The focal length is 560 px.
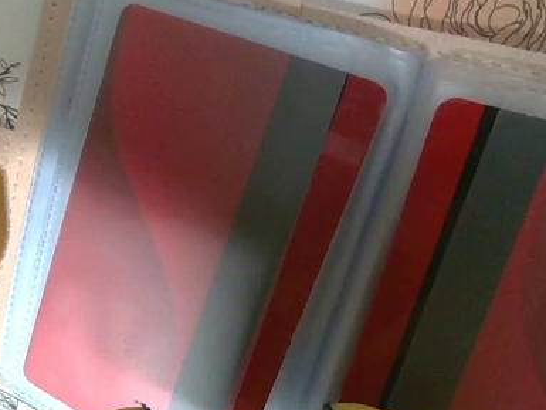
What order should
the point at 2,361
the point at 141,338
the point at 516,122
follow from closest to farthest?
the point at 516,122 → the point at 141,338 → the point at 2,361

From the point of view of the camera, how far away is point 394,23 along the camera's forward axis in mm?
102

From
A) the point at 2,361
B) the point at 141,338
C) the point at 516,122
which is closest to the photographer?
the point at 516,122

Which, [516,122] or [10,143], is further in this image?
[10,143]

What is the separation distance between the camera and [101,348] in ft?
0.394

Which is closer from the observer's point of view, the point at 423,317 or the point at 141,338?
the point at 423,317

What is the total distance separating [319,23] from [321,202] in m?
0.033

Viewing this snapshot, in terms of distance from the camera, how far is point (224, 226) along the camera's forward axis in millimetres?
105

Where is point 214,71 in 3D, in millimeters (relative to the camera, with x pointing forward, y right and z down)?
(103, -11, -25)

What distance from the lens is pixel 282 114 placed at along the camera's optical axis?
3.91 inches

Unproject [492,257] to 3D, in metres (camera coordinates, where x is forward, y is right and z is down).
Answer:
(0.090, 0.035, 0.008)

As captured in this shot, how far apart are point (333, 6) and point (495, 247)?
0.170 feet

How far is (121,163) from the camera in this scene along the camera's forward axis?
0.113 metres

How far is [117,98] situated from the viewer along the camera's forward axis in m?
0.112

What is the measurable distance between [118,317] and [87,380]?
0.065 ft

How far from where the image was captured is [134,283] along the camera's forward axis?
0.375 feet

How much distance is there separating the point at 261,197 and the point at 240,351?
0.100 feet

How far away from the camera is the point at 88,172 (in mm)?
117

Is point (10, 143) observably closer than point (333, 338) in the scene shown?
No

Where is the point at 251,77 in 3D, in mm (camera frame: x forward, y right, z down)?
(101, -4, -23)

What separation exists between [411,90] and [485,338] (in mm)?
42

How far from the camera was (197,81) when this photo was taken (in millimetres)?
104

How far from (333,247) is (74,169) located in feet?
0.197
